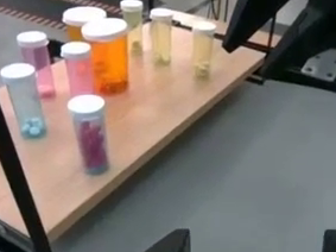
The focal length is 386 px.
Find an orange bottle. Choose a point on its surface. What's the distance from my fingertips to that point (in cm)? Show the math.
Where the fingertips would meet: at (258, 245), depth ~ 11.0 cm
Orange bottle: at (107, 56), depth ~ 38.8 cm
Forward = object depth - fingertip depth = 38.8 - 11.0 = 27.8 cm
Right of the fingertips ~ -12.7 cm
Down from the fingertips ~ -14.2 cm
Straight-line distance = sqrt(forward**2 + right**2 + down**2) = sqrt(27.8**2 + (-12.7)**2 + (-14.2)**2) = 33.7 cm
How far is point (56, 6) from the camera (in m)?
2.662
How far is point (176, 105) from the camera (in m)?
0.416
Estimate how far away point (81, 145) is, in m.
0.307
